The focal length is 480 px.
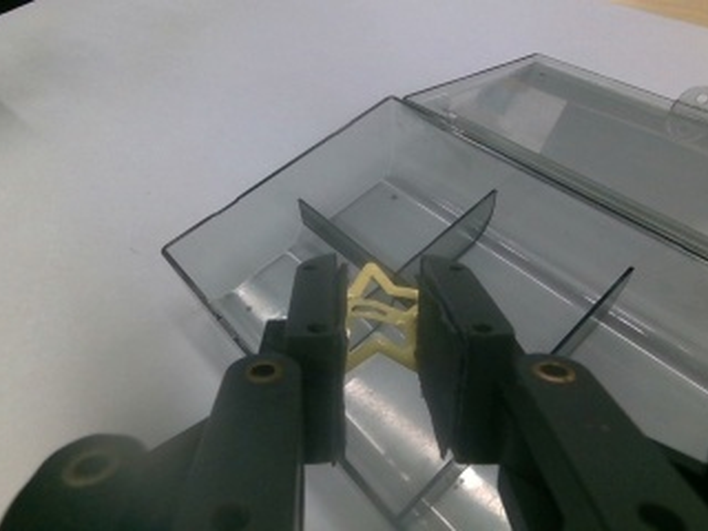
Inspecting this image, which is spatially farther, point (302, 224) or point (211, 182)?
point (211, 182)

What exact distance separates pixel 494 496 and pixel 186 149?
24.0cm

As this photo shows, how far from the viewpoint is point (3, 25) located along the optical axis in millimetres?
430

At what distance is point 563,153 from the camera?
9.54 inches

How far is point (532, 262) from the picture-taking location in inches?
7.99

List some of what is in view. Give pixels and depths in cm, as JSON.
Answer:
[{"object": "dividers", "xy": [454, 235], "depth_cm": 19.8}]

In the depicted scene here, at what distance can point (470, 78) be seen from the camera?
0.948ft

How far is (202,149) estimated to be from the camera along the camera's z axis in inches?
11.05

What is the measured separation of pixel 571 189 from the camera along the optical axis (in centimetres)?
17.6

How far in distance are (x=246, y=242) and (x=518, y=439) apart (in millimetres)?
157

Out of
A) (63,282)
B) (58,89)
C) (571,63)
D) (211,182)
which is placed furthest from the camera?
(58,89)

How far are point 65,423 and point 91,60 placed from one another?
30.2cm

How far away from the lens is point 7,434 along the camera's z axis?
186 mm

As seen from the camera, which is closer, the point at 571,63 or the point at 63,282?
the point at 63,282

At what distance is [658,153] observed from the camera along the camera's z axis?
0.23 meters

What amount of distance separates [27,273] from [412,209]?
7.73 inches

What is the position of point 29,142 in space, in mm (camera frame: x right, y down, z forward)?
(-215, -82, 309)

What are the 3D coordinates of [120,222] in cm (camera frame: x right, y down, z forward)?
(-12.5, -2.3, 25.2)
